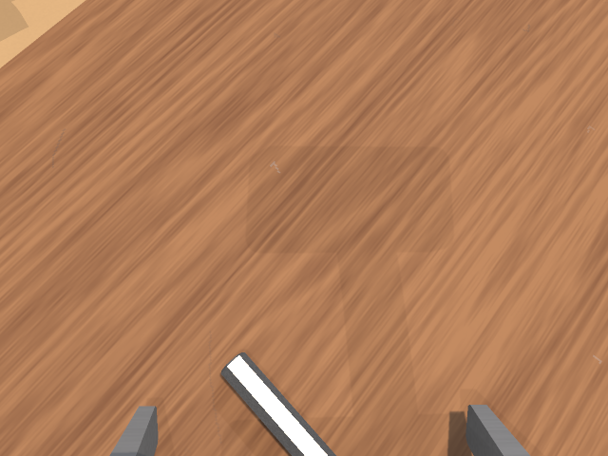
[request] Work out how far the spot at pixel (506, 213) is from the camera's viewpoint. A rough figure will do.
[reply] 19cm
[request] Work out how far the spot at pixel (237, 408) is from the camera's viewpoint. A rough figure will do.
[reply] 16cm
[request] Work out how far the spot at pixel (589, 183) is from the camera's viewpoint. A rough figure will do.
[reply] 20cm
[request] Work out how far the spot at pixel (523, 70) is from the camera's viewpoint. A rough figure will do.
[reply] 21cm
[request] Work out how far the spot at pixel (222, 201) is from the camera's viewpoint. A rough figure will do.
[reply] 18cm
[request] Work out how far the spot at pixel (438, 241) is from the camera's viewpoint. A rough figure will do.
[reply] 18cm
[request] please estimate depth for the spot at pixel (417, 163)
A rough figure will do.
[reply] 19cm
